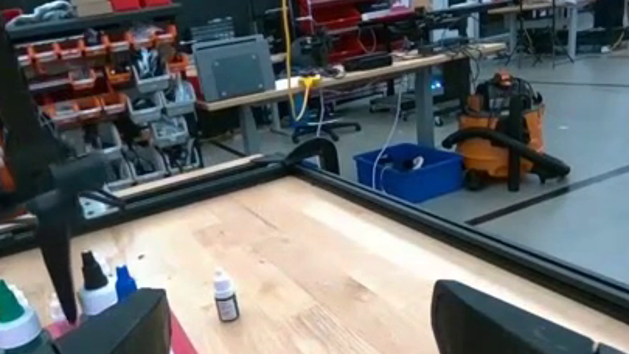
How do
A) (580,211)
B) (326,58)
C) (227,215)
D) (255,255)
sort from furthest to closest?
(326,58) > (580,211) > (227,215) > (255,255)

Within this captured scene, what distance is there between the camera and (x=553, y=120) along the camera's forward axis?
3.812 meters

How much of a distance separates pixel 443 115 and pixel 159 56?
210.2cm

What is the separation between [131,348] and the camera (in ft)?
0.241

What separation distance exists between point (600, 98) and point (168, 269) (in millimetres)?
4452

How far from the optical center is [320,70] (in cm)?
264.8

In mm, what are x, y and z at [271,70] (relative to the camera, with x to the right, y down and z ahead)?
(-206, -480, 2318)

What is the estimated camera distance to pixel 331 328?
39.9cm

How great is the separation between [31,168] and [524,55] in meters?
5.490

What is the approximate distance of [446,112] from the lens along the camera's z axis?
3.563 meters

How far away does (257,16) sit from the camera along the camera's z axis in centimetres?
395.1

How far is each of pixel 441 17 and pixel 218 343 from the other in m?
3.473

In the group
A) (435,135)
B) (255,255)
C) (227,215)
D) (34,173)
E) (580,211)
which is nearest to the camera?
(34,173)

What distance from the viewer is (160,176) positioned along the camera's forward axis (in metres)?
2.243

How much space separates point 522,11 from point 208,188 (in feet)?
14.713

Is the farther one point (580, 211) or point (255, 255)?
point (580, 211)

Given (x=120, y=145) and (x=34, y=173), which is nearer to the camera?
(x=34, y=173)

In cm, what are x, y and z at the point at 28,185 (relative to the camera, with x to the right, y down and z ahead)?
(-16.4, 0.5, 27.1)

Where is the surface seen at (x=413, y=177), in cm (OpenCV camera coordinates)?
(49.7, 1.0, 265.7)

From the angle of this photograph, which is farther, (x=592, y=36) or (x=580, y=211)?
(x=592, y=36)

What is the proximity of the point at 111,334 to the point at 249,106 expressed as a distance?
228.4cm

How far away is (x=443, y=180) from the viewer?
108.85 inches

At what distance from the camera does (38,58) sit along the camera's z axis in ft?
6.312
